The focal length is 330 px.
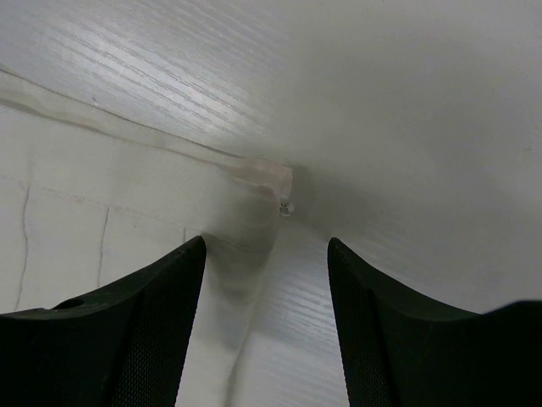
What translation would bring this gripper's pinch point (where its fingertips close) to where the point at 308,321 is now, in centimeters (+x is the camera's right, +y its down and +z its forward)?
(2.1, 4.2, 1.8)

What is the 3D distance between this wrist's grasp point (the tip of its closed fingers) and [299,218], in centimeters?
1.9

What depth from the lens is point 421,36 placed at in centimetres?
12.7

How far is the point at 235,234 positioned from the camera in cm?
15.1

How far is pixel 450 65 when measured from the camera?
0.427 feet

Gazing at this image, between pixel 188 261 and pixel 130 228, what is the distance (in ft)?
0.166

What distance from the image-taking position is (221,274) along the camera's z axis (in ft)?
0.517

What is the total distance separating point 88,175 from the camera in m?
0.147

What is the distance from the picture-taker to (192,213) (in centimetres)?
15.1

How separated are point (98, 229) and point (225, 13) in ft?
0.362

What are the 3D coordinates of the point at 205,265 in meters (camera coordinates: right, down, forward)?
(-0.035, 0.031, 0.157)

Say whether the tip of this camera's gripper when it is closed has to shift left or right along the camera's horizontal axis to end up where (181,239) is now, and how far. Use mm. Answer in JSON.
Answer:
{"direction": "left", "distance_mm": 39}

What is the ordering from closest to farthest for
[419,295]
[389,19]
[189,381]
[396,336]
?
1. [396,336]
2. [419,295]
3. [389,19]
4. [189,381]

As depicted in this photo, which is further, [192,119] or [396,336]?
[192,119]

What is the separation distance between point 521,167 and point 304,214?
95 mm

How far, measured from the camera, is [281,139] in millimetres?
141

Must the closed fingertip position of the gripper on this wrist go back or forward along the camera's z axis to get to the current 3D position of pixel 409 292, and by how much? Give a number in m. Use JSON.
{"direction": "back", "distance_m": 0.063}

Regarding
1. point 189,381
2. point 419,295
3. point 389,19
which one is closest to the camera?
point 419,295

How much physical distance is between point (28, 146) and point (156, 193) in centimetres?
5.9

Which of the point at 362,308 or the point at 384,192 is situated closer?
the point at 362,308

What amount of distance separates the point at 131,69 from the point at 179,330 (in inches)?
4.08

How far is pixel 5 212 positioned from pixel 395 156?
0.180m

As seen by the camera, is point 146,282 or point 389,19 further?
point 389,19

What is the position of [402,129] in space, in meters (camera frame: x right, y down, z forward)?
(0.052, -0.030, 0.138)

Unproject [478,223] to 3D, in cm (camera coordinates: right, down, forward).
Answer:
(9.0, 1.0, 14.8)

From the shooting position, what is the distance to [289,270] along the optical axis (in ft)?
0.521

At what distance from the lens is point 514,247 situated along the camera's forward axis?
0.151 m
